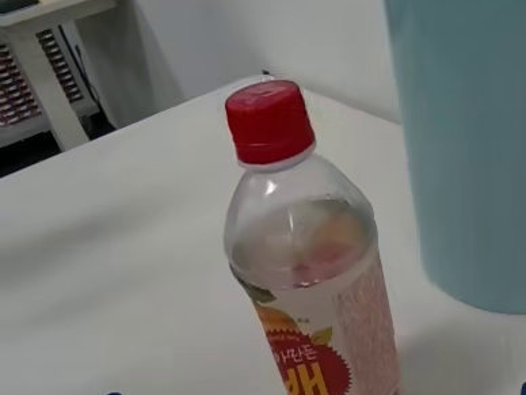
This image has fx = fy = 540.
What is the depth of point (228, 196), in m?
0.583
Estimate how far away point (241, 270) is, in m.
0.221
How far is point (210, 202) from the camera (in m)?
0.579
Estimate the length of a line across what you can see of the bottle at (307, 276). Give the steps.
Real size ≈ 6.0 cm
Edge pixels: (244, 288), (380, 264)
Size in the image = √((380 - 244)² + (288 - 264)²) = 138 px
